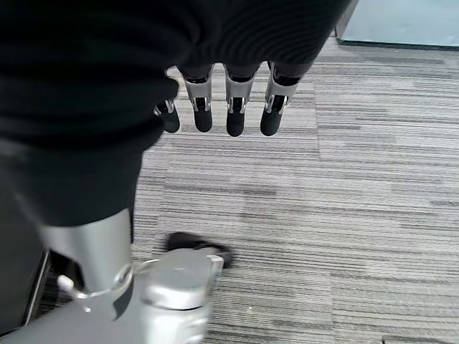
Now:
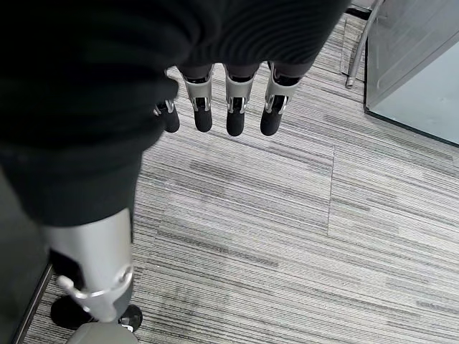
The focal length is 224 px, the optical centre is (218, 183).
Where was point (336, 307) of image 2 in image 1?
[342, 219]
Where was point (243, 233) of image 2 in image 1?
[239, 173]
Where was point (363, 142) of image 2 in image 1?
[342, 70]
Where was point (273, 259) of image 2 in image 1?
[271, 189]
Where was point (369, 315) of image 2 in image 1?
[379, 221]
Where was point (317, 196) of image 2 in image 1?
[304, 127]
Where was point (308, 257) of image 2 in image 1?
[304, 181]
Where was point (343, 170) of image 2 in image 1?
[326, 100]
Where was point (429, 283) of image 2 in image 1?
[442, 182]
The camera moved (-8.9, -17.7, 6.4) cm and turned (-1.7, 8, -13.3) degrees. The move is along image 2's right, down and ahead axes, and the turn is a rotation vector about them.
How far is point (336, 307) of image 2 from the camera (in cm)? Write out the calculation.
Same point in image 1: (342, 219)
Lens distortion: small
With the camera's turn undone = (342, 219) rotated by (1.7, -8, 13.3) degrees = (294, 233)
Disparity in y = 233 - 307 = -74 px
Pixels from centre = 233 - 183 = 50 px
Depth = (focal length × move down - pixels from centre × move ahead) / disparity = (224 × (-17.7) - 50 × 6.4) / (-74) = (-3964.8 - 320) / (-74) = -4284.8 / (-74) = 57.9 cm
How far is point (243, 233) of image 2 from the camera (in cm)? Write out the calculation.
Same point in image 1: (239, 173)
Lens distortion: small
With the camera's turn undone = (239, 173) rotated by (1.7, -8, 13.3) degrees = (210, 168)
Disparity in y = 168 - 233 = -65 px
Pixels from centre = 168 - 183 = -15 px
Depth = (focal length × move down - pixels from centre × move ahead) / disparity = (224 × (-17.7) - (-15) × 6.4) / (-65) = (-3964.8 - (-96)) / (-65) = -3868.8 / (-65) = 59.5 cm
